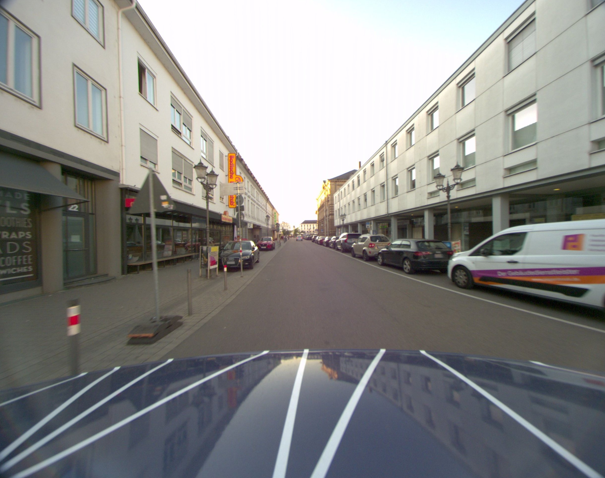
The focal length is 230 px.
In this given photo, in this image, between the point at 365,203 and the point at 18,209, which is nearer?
the point at 18,209

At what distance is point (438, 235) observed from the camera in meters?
20.8

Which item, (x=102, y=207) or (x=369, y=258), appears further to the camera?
(x=369, y=258)

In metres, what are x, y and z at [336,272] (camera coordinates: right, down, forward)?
(1.54, 1.49, 10.15)

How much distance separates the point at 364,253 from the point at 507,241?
8361 millimetres

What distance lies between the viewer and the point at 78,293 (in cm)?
730

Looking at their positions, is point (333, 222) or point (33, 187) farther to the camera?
point (333, 222)

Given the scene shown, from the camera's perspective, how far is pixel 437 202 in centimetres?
1594

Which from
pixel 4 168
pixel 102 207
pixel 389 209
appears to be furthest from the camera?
pixel 389 209

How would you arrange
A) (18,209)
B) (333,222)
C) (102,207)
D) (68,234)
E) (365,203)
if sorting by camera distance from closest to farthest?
(18,209), (68,234), (102,207), (365,203), (333,222)

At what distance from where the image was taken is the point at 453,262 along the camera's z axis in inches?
268

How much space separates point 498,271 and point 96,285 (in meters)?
11.9

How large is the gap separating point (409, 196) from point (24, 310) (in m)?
22.3

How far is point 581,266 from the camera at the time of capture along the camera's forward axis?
388 cm

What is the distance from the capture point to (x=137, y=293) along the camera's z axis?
7.21 metres

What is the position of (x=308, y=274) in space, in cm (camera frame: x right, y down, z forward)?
(28, 154, 985)

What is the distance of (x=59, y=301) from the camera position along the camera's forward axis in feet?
21.1

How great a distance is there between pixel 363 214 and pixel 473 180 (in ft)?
66.7

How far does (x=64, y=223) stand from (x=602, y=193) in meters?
22.7

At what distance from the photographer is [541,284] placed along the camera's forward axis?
4.39m

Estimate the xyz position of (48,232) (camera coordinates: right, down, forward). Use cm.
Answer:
(-735, -18, 671)

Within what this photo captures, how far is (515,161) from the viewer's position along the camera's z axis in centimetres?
1014

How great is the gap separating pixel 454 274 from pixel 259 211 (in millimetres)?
42922
